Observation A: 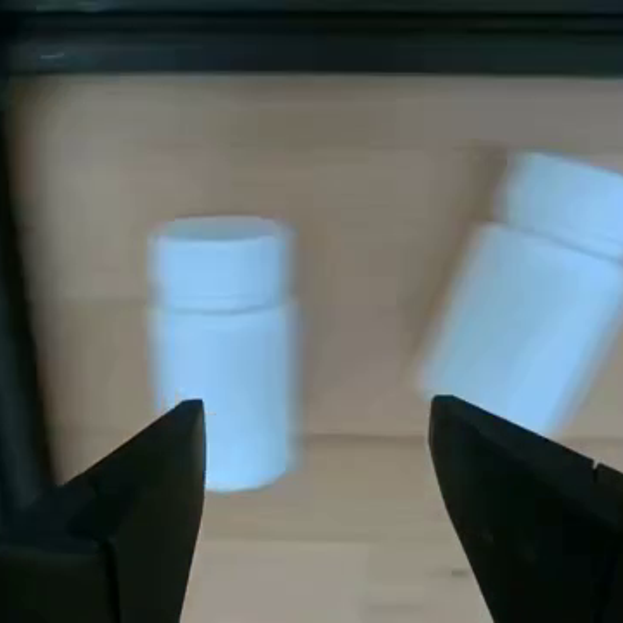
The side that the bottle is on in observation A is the right.
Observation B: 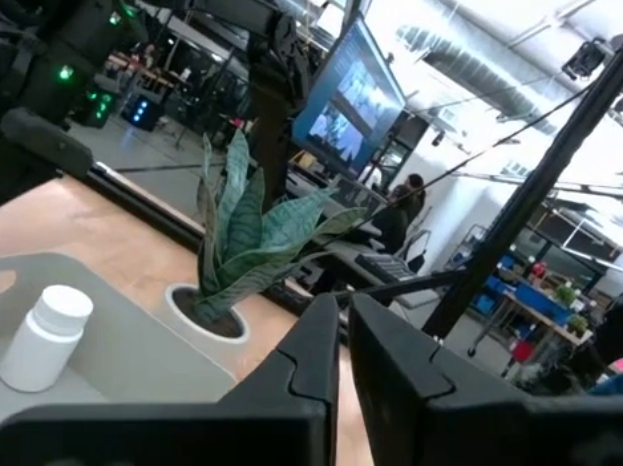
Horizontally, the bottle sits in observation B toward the left.
